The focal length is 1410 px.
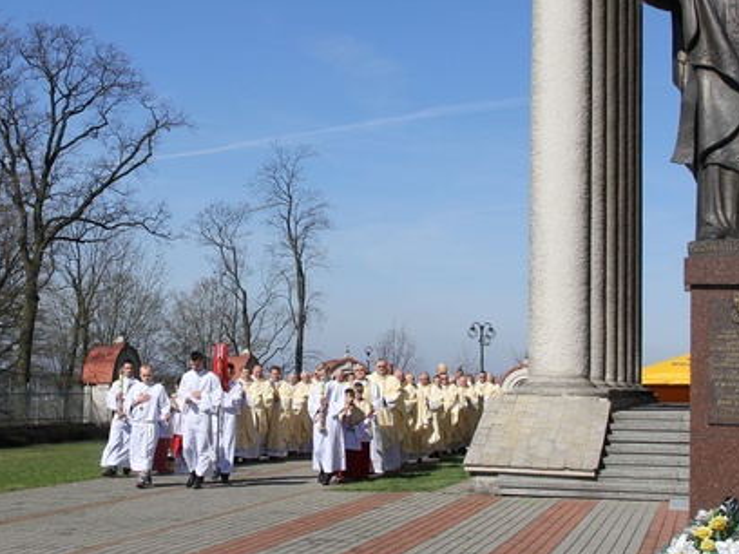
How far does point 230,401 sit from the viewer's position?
20.4 meters

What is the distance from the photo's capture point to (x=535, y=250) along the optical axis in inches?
784

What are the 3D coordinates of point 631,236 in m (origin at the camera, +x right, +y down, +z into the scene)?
(4.85, -0.76, 26.42)

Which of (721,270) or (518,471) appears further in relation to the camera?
(518,471)

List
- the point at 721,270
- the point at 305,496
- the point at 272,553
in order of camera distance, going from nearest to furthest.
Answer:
the point at 721,270, the point at 272,553, the point at 305,496

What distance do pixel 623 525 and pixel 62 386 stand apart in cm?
4186

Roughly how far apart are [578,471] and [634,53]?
12152mm

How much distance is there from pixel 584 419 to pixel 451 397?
35.9ft

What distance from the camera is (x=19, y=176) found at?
46.9 m

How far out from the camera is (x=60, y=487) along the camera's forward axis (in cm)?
1898

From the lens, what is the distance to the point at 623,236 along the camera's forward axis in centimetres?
2495

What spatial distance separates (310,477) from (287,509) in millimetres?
6120

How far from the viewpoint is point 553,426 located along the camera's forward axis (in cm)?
1901

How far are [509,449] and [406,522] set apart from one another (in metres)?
4.05

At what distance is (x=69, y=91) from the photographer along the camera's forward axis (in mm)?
48368

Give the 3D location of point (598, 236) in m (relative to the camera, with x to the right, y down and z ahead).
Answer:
(3.35, -0.60, 20.84)

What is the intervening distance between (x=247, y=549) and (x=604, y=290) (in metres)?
11.4

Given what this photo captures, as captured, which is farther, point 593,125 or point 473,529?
point 593,125

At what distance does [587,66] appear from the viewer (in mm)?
19753

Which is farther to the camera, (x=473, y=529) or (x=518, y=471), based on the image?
(x=518, y=471)

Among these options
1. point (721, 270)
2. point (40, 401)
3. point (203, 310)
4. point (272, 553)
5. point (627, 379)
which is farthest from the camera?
point (203, 310)

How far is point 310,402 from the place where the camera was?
22.0 meters

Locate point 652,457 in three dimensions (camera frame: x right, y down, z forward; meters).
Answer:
(3.70, 2.35, 18.69)
